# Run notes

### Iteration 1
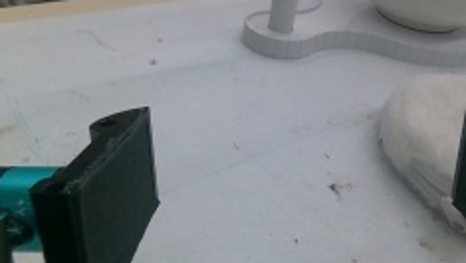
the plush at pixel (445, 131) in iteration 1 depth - 22.1 centimetres

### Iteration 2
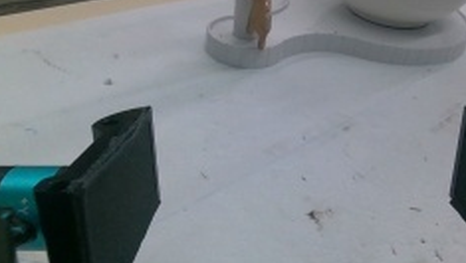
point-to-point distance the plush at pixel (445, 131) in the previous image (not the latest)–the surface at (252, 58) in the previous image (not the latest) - 15.0 centimetres
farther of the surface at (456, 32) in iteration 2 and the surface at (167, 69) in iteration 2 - the surface at (456, 32) in iteration 2
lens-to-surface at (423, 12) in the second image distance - 32.3 centimetres
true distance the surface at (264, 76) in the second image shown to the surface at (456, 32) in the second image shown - 18.7 centimetres
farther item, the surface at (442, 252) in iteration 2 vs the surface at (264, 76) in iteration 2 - the surface at (264, 76) in iteration 2
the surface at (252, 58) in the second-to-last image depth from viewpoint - 32.1 centimetres
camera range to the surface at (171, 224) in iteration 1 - 19.3 centimetres
